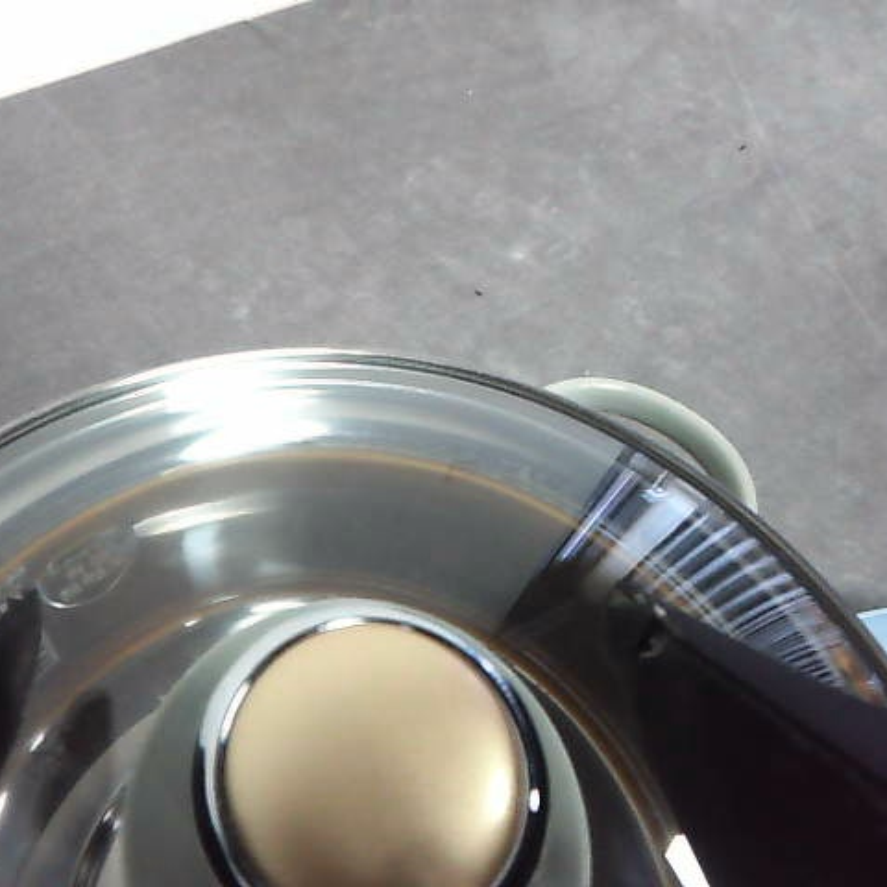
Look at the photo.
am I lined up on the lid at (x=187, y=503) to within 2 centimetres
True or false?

false

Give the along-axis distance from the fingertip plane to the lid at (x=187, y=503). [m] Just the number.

0.078

